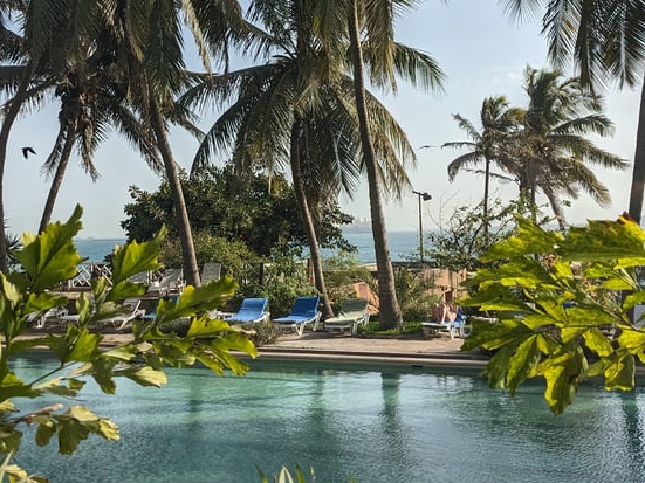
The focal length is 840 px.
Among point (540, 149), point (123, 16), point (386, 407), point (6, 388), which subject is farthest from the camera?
point (540, 149)

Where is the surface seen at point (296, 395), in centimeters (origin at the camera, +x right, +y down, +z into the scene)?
(-31, 173, 969)

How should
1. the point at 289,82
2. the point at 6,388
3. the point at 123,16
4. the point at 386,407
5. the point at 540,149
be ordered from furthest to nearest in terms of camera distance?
the point at 540,149
the point at 289,82
the point at 123,16
the point at 386,407
the point at 6,388

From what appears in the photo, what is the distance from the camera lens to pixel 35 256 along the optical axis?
1.01 meters

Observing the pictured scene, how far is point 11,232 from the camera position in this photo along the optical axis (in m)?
19.5

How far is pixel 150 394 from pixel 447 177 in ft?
86.6

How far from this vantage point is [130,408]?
891 cm

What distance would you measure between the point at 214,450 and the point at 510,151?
2708 centimetres

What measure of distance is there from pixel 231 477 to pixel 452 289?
1057cm

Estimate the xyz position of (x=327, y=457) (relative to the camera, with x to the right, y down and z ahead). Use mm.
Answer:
(24, 1737, 6988)

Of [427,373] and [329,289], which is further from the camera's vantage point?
[329,289]

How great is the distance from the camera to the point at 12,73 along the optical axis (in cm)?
1746

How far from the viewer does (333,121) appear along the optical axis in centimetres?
1760

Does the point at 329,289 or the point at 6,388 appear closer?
the point at 6,388

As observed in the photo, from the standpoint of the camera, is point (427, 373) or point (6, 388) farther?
point (427, 373)

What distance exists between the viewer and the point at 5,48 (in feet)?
58.1

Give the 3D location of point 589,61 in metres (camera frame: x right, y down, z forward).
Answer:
(4.11, -2.81, 13.37)

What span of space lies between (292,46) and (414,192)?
4.22m

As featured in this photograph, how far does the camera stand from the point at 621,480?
6530 millimetres

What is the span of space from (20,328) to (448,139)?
33959mm

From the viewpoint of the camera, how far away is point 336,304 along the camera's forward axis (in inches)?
683

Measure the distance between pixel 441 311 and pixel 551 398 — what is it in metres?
13.6

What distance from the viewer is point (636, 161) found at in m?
12.5
